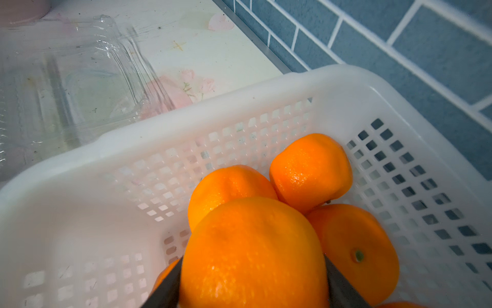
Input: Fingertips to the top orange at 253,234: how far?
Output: ~3.2cm
